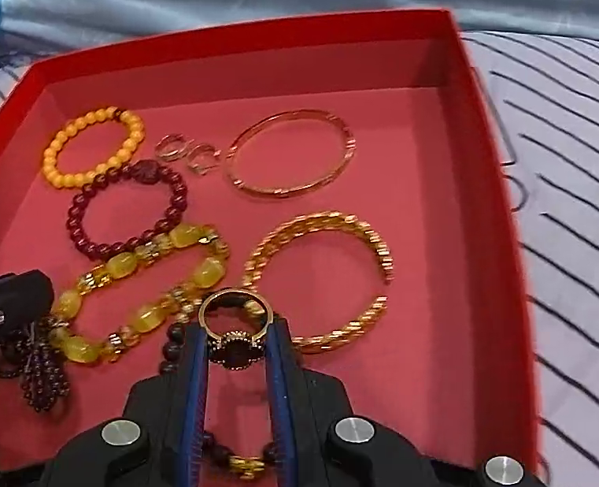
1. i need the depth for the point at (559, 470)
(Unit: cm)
13.3 cm
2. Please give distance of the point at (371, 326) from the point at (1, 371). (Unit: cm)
15.8 cm
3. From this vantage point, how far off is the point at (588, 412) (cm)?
14.2 cm
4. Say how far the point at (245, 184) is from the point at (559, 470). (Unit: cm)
17.6 cm
